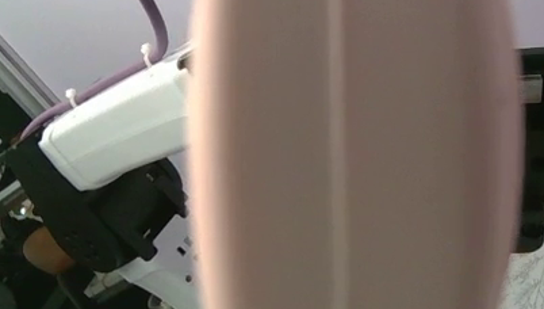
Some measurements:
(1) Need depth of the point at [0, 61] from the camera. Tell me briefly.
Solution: Somewhere near 81.5 cm.
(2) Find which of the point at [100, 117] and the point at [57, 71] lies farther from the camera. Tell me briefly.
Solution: The point at [57, 71] lies farther out.
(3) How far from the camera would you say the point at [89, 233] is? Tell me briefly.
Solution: The camera is 46.9 cm from the point at [89, 233].
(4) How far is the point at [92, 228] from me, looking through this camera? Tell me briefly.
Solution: I'd estimate 46.6 cm.
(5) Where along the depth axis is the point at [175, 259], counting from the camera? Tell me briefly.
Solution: Close to 49.1 cm.
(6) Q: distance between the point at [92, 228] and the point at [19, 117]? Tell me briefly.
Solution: About 52.0 cm apart.
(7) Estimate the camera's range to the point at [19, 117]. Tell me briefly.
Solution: Depth: 91.5 cm.
